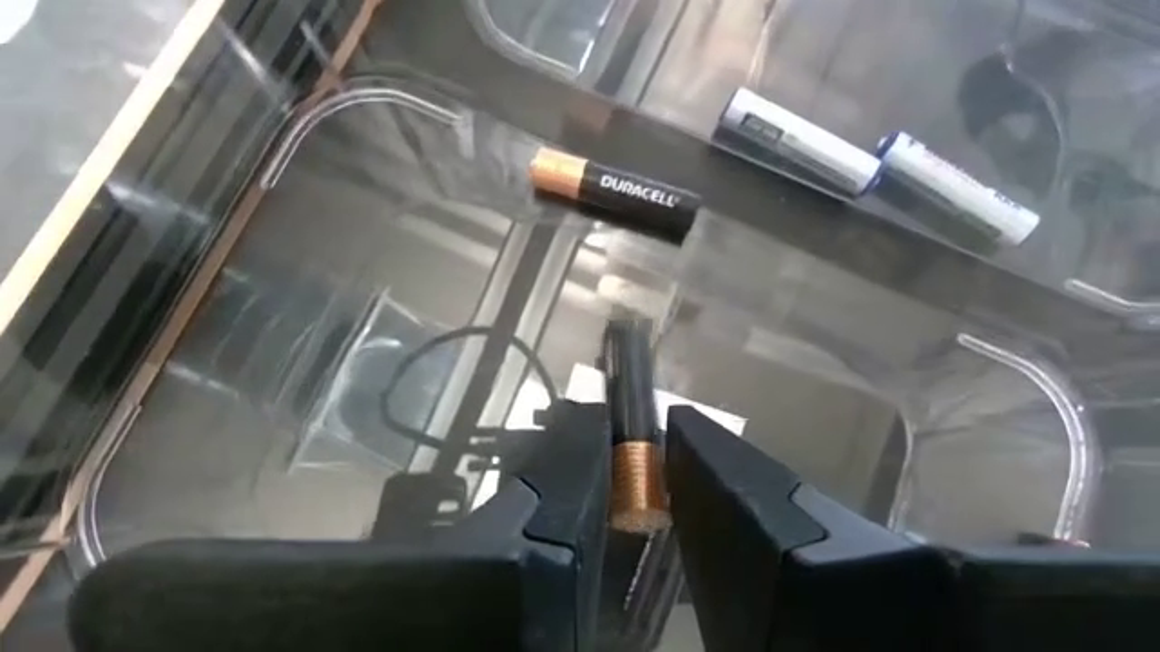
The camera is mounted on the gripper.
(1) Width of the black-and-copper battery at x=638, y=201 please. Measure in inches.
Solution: Probably around 0.5 in.
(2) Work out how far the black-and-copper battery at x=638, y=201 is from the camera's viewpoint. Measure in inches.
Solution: About 5.9 in from the camera.
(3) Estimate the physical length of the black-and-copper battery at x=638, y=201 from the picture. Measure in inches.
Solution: That's around 1.7 in.
